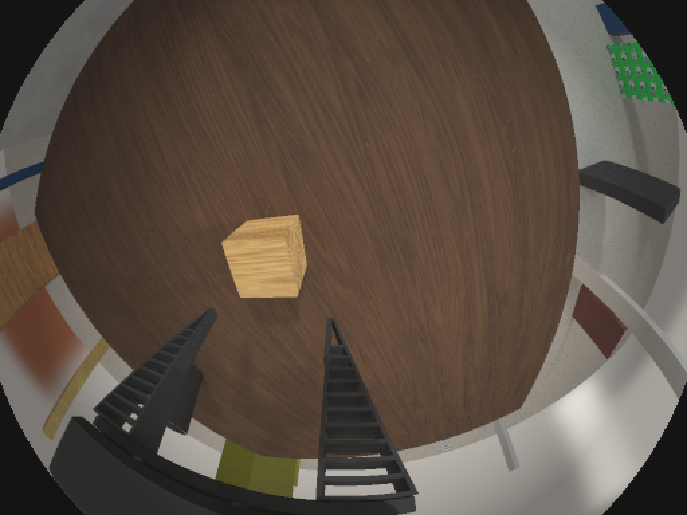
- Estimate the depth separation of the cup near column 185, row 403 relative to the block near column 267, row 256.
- about 7.6 centimeters
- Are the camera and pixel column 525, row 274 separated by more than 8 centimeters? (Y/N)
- Y
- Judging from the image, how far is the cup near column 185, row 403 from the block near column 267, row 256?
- about 25.4 centimeters
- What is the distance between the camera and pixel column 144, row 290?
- about 18.6 centimeters
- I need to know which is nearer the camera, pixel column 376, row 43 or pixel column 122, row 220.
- pixel column 376, row 43
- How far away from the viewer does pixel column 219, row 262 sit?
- about 16.7 centimeters
